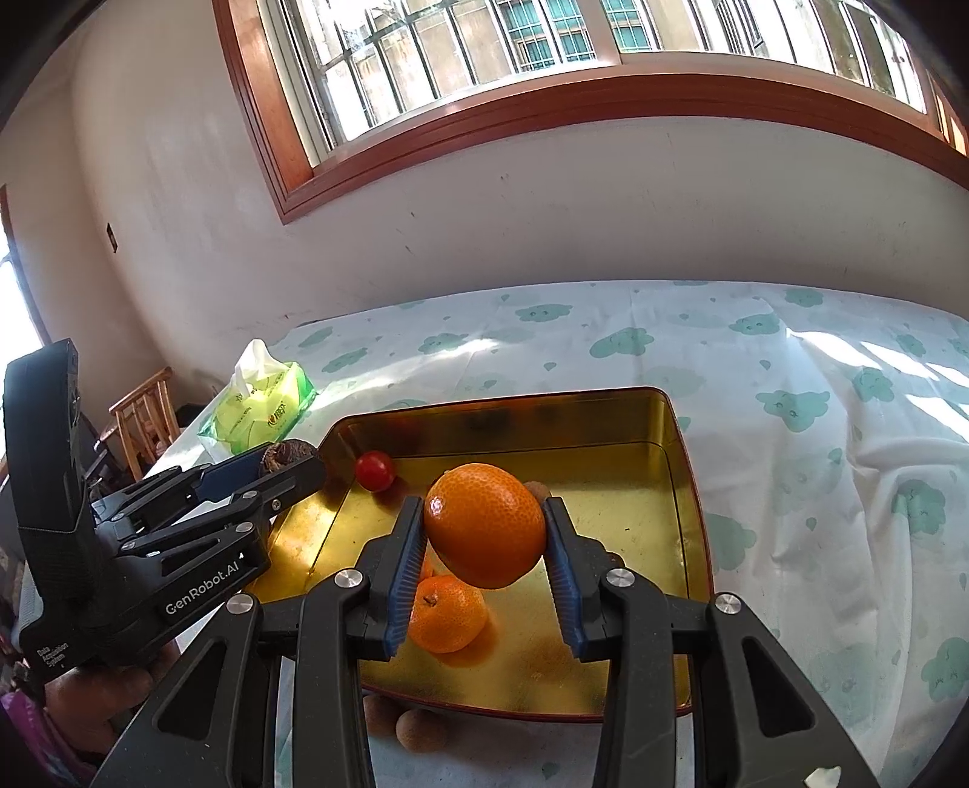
Q: More than 7 centimetres wide: is that true of the orange near (x=482, y=520)? (yes/no)
A: No.
Q: whats closer to the camera the orange near (x=482, y=520) or the red cherry tomato
A: orange
